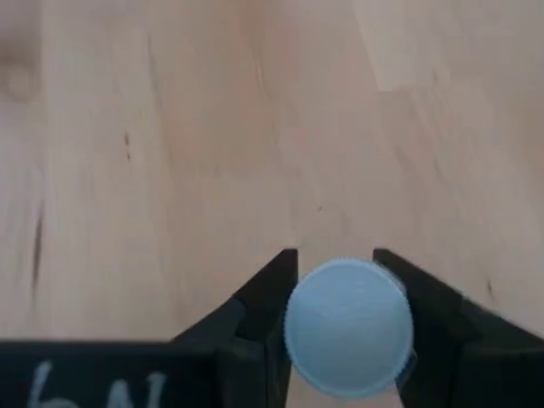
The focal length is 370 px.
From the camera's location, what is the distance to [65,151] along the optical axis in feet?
0.537

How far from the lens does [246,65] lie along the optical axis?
0.168 metres

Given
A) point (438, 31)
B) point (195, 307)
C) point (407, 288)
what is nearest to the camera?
point (407, 288)

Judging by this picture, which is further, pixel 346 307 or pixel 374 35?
pixel 374 35

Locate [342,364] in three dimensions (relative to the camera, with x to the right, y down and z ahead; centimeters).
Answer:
(1.4, 3.2, 7.3)

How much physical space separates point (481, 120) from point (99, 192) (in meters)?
0.165

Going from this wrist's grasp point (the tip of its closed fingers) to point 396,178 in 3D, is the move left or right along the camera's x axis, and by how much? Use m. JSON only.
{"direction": "right", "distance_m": 0.032}

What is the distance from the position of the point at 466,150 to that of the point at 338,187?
57mm

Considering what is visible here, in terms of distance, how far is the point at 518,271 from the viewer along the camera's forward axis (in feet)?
0.440

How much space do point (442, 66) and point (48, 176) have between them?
17.8 cm

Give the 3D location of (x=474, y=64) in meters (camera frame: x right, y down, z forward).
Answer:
(0.092, -0.064, 0.159)

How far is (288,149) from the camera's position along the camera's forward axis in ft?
0.511

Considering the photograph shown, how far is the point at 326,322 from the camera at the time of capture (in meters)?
0.076

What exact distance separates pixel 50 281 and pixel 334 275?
12.2 centimetres

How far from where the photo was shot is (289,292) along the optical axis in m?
0.078

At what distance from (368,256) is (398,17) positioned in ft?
0.376

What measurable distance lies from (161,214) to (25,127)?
0.247ft

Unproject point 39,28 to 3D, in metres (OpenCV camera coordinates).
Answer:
(-0.110, -0.083, 0.182)

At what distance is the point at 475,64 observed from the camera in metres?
0.159

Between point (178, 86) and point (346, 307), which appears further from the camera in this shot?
point (178, 86)

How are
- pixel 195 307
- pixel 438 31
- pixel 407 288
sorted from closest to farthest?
pixel 407 288 → pixel 195 307 → pixel 438 31

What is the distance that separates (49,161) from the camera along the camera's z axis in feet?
0.535

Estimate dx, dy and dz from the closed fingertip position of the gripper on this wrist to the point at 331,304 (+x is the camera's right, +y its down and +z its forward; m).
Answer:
(-0.007, 0.003, -0.031)

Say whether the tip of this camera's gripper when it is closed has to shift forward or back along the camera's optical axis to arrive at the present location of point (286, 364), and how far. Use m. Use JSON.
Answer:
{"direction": "back", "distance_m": 0.028}

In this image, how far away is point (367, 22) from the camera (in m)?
0.169

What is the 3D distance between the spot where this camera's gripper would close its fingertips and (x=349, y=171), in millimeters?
54

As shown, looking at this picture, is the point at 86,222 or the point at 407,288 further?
the point at 86,222
